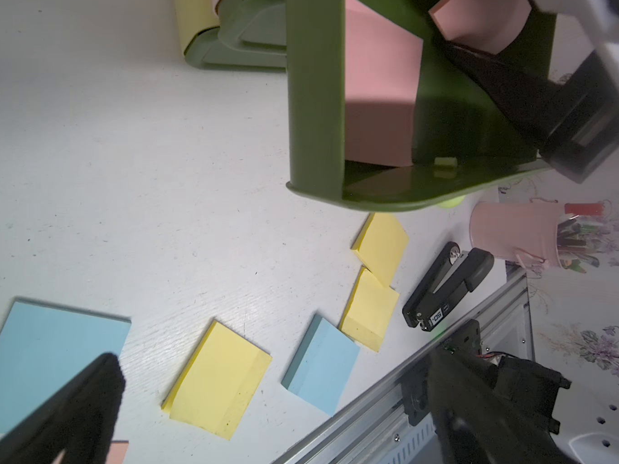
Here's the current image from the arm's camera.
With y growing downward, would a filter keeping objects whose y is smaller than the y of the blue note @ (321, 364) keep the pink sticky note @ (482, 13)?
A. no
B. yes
B
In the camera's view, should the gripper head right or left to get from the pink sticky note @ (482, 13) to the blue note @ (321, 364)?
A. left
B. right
A
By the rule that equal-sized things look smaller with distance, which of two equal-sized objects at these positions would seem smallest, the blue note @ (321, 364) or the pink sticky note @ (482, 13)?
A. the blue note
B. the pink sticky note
A
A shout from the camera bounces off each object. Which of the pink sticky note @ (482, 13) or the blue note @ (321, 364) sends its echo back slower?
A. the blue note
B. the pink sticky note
A
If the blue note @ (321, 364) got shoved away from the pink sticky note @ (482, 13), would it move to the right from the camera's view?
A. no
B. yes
A
